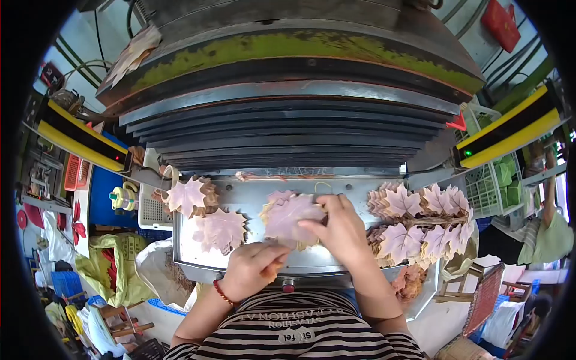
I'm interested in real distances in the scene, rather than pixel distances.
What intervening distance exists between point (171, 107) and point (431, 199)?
45.9 cm

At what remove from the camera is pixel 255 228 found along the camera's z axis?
1.168 ft

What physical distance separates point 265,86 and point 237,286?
0.27 metres

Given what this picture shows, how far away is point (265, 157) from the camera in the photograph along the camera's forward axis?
0.30m

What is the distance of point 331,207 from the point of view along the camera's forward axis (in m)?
0.29

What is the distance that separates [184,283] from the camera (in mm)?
561

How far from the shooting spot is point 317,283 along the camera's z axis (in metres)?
0.36

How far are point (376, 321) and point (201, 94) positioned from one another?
0.45 m

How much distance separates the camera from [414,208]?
31.1 cm

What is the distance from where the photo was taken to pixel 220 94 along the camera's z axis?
16.4 centimetres

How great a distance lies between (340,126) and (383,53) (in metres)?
0.12

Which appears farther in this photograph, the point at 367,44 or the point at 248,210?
the point at 248,210

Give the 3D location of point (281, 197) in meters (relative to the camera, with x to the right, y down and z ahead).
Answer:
(-0.031, 0.023, 0.332)

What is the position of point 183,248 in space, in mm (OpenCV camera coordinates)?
(-263, 145, 344)

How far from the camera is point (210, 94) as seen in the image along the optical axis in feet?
0.53

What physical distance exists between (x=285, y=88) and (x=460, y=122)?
1.483 ft

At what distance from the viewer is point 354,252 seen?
0.26 metres

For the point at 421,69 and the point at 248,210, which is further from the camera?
the point at 248,210

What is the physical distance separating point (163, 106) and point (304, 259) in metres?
0.35

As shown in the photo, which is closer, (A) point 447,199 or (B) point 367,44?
(B) point 367,44

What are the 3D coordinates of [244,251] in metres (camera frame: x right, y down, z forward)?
(-0.083, 0.104, 0.263)
